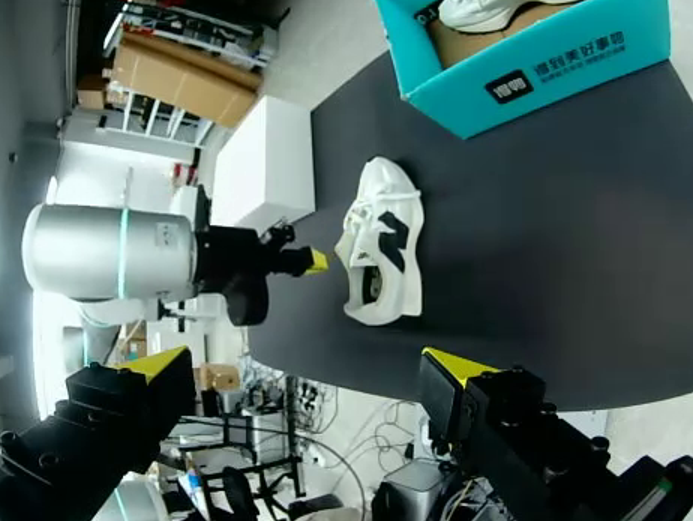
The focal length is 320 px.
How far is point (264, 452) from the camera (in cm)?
178.6
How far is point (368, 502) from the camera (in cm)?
133.6
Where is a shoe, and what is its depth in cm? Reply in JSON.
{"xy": [374, 248], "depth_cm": 47.2}
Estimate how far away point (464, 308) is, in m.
0.423
